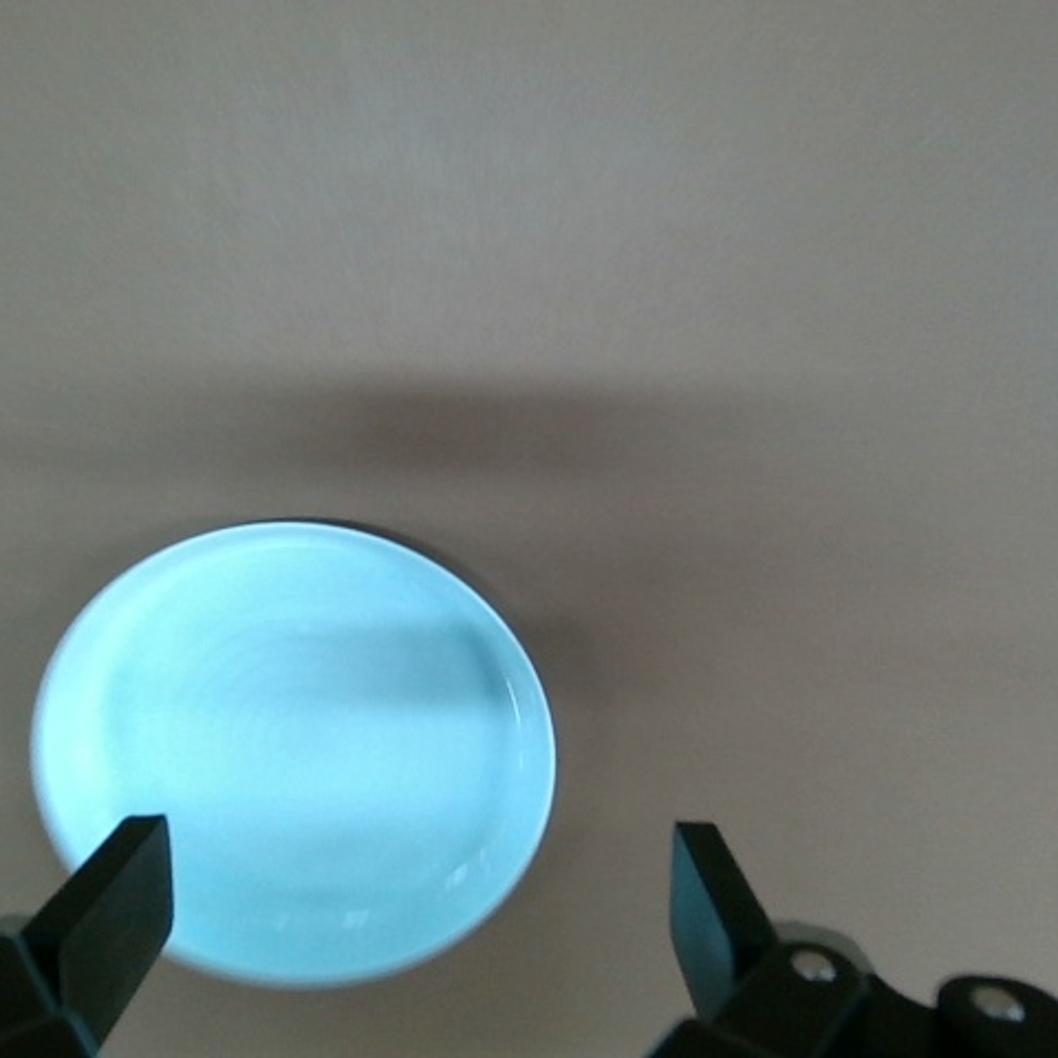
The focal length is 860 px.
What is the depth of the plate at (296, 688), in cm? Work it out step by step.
Actual size ≈ 18.6 cm
Edges: (109, 587), (486, 915)
Size in pixels = sqrt((486 - 109)^2 + (915 - 587)^2) = 500 px
Distance = focal length * actual size / size in pixels = 860 * 18.6 / 500 = 32.0 cm
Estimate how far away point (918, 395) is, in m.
0.30
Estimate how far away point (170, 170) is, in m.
0.27
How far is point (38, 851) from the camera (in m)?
0.33
